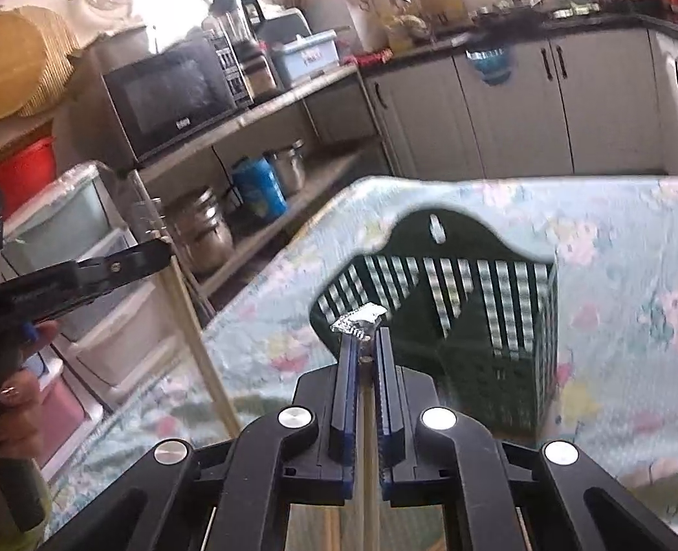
Q: Distance from camera to the microwave at pixel x=168, y=95: does it exceed 170 centimetres? (Y/N)
A: N
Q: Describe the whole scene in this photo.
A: A gripper with dark jaws reaches over a table covered in a pale blue floral cloth, where a dark green slotted basket stands. Another gripper and part of a hand show at the left edge. Behind the table is a kitchen with light cabinets, a dark countertop, and shelves holding a microwave and metal pots.
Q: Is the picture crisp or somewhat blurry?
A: Somewhat blurry
Q: Does the camera see the surface at x=660, y=381 at a greater distance than the surface at x=136, y=89? (Y/N)
A: N
Q: What is the depth value of the surface at x=660, y=110 in centimeters?
A: 103.7 centimetres
Q: What is the distance between the camera and the surface at x=412, y=404 in centimeters?
A: 8.7 centimetres
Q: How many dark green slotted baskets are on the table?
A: One
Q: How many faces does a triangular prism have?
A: Five
